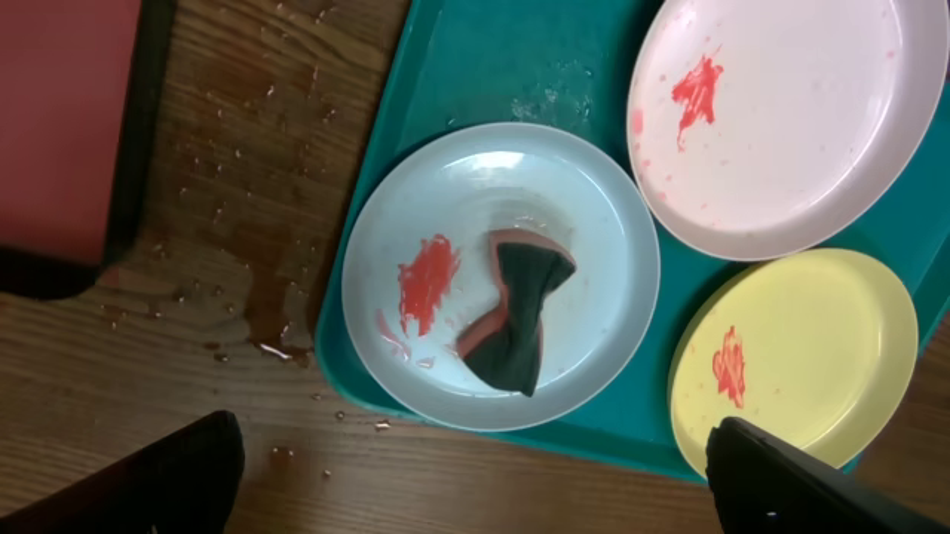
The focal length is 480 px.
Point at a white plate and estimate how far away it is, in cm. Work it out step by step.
Pixel: (502, 175)
Edge pixels: (343, 276), (658, 276)
Span in pixels = 658 - 343 = 315 px
True span: about 18.7 cm
Distance = focal length * true span / span in pixels = 480 * 18.7 / 315 = 28.5 cm
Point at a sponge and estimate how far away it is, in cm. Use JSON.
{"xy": [532, 266], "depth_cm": 26.6}
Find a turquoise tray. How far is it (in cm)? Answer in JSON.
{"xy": [493, 54], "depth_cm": 26.1}
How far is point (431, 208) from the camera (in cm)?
27.8
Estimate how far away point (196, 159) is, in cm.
25.5
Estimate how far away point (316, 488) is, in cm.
31.9
